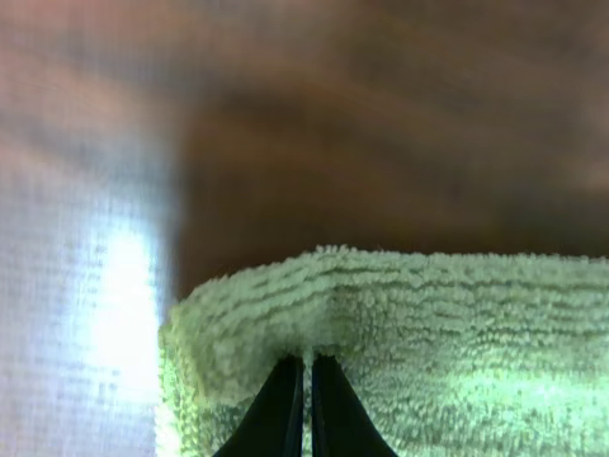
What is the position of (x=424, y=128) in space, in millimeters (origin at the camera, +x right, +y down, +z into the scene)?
(25, -20, 85)

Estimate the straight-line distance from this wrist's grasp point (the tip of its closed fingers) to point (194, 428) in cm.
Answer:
2.8

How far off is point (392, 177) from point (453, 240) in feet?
0.068

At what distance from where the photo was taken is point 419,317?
9.2 centimetres

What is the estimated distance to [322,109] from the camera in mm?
82

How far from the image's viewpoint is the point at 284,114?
82mm

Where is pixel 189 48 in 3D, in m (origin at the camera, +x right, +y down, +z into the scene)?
(-0.022, -0.034, 0.077)

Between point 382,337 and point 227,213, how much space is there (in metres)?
0.044

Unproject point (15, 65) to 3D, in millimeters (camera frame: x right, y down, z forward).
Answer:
(-54, -30, 76)

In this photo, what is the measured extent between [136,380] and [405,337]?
2.52 inches

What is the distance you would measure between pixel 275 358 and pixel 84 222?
50 millimetres

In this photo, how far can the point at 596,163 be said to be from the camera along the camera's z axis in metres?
0.090

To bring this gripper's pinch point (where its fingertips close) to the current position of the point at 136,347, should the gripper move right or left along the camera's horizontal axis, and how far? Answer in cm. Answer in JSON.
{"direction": "left", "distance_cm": 3.8}

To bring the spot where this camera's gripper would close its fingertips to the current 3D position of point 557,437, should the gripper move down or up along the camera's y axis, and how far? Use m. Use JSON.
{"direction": "down", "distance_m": 0.018}

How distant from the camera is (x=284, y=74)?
0.080 m

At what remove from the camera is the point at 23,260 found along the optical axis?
8.7 centimetres

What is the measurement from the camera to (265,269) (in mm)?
90

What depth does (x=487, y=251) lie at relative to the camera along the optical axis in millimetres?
94

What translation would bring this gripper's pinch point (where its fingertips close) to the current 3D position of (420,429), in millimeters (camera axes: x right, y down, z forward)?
(29, 14, 3)

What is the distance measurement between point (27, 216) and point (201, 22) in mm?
53

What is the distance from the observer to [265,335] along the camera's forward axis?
91 millimetres

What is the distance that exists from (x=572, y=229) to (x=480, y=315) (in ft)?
0.097
